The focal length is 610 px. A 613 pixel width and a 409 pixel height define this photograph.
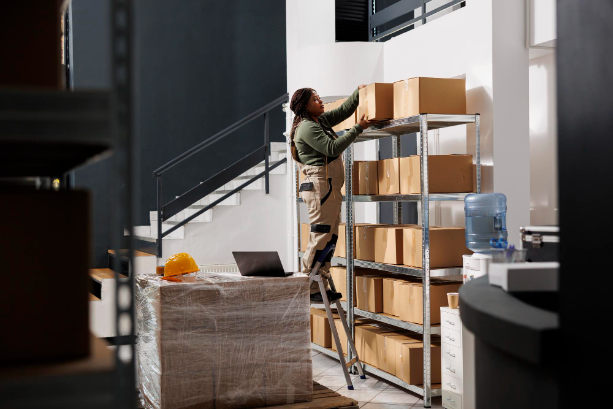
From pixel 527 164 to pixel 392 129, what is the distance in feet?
3.51

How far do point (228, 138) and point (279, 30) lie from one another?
1875 millimetres

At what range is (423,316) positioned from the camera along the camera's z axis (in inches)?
165

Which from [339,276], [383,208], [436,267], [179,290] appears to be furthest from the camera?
[383,208]

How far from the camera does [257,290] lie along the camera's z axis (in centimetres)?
364

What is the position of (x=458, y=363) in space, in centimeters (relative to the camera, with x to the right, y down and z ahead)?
(96, 101, 386)

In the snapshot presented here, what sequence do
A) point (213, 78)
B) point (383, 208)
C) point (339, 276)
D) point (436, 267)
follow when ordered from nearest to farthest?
point (436, 267) < point (339, 276) < point (383, 208) < point (213, 78)

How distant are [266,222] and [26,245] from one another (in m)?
6.52

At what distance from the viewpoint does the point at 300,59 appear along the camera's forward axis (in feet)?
19.2

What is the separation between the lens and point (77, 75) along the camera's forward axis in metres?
8.07

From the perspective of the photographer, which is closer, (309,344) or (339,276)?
(309,344)

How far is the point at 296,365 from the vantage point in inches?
147

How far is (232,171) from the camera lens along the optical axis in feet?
26.1

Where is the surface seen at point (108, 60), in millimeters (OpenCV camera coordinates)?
(-295, -214, 909)

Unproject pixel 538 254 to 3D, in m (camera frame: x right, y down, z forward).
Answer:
(1.29, 0.28, 3.40)

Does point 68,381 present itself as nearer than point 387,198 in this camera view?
Yes

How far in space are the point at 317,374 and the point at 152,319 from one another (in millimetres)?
1825

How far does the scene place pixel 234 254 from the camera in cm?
396

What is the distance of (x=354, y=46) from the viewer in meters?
5.69

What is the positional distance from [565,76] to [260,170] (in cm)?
691

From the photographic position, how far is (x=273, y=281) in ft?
12.1

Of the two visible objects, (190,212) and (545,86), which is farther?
(190,212)

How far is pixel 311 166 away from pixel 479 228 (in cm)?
134
